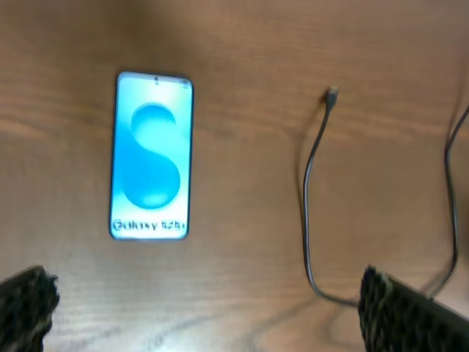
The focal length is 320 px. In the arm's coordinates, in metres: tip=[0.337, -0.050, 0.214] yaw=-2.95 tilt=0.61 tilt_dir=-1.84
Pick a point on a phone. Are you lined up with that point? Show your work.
Phone: at (152, 138)
Spot straight below the gripper: (140, 230)
Error right in the image ~ 0.009 m
Error up in the image ~ 0.087 m
Image right, in the arm's axes = (cos(yaw), sin(yaw)) = (cos(-2.95), sin(-2.95)) = (-0.982, -0.190)
Image up, in the arm's axes = (-sin(yaw), cos(yaw)) = (0.190, -0.982)
Move = error right * image right + error up * image up = 0.009 * (-0.982, -0.190) + 0.087 * (0.190, -0.982) = (0.008, -0.087) m
Target = tip + move = (0.337, -0.050) + (0.008, -0.087) = (0.345, -0.137) m
Length of the move = sqrt(0.008**2 + (-0.087)**2) = 0.087 m
Lined up (within 0.02 m)? 0.087 >= 0.02, so no
